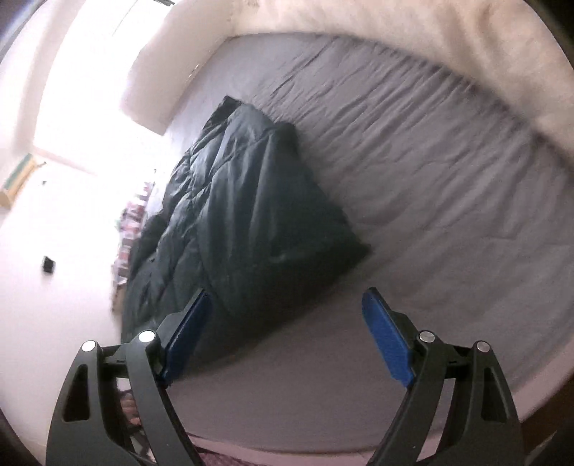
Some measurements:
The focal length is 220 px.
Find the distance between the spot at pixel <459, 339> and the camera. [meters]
0.082 m, roughly.
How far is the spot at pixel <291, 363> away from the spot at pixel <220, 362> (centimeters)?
roughly 10.4 cm
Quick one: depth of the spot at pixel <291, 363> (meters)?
Roughly 0.154 m from the viewpoint.
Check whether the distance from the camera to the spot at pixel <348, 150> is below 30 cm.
yes
